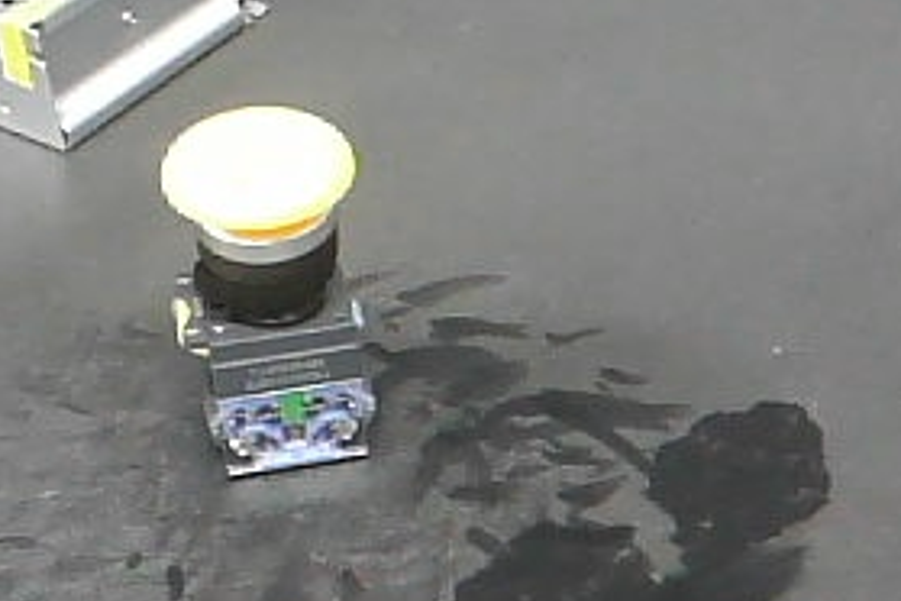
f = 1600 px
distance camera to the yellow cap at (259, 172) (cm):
32.0
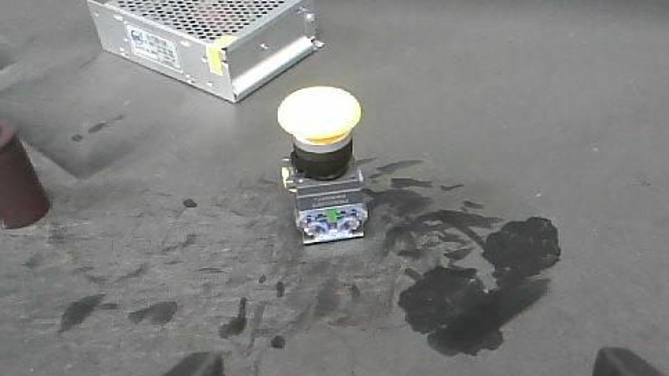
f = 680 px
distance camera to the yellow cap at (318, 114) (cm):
31.8
